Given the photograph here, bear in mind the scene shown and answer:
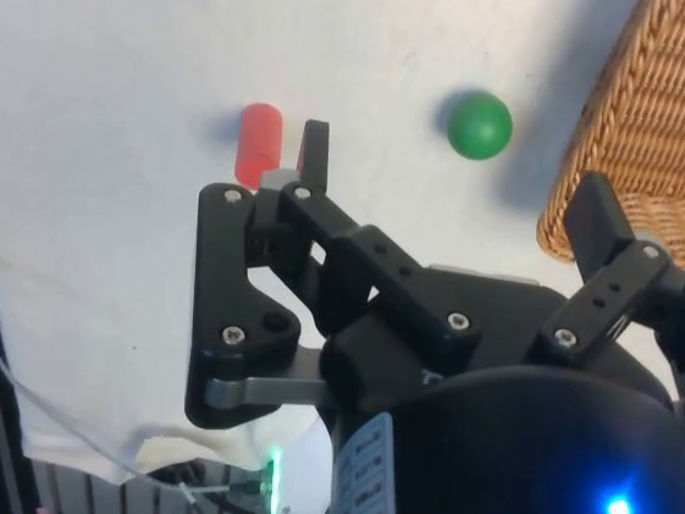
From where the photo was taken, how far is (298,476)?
741mm

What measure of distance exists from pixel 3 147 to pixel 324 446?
0.412 meters

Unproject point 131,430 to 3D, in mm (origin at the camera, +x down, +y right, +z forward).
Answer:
(189, -230, 810)

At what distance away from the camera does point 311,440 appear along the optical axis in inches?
29.94

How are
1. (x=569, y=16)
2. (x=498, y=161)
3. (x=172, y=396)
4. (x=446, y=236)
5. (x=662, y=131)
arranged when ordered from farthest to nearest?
(x=172, y=396)
(x=446, y=236)
(x=498, y=161)
(x=662, y=131)
(x=569, y=16)

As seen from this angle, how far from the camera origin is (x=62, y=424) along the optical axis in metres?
0.800

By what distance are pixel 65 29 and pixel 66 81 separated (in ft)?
0.124

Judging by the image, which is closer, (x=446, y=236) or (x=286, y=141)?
(x=286, y=141)

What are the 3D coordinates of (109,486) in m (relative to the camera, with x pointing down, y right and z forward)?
(0.281, -0.286, 0.911)

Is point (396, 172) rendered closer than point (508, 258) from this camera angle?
Yes

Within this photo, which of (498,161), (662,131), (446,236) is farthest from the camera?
(446,236)

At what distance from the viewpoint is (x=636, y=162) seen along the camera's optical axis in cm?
52.9

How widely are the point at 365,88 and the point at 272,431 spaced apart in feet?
1.351

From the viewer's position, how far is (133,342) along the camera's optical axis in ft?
2.304

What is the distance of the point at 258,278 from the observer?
637mm

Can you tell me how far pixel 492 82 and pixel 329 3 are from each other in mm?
122

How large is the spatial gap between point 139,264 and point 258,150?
206 millimetres

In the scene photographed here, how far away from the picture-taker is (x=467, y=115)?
0.484m

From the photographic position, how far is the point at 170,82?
0.503 meters

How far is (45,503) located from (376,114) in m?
0.710

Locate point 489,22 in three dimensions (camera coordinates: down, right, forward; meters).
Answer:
(-0.147, 0.092, 0.471)

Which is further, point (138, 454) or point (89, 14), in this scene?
point (138, 454)

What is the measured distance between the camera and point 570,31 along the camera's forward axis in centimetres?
47.5
